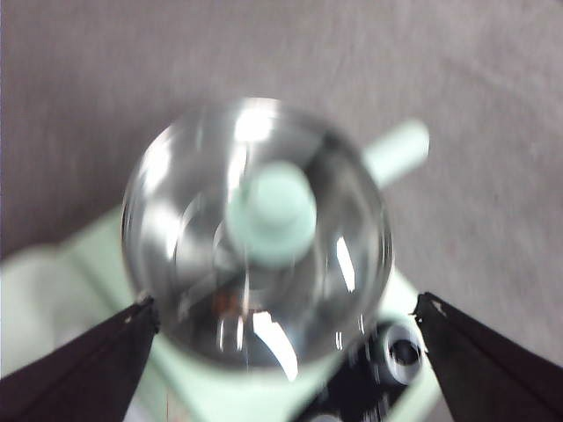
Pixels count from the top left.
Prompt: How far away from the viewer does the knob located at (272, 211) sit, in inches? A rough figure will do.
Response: about 8in

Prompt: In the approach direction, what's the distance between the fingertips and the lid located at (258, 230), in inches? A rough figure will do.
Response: about 3in

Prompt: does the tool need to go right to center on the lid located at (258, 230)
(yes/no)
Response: no

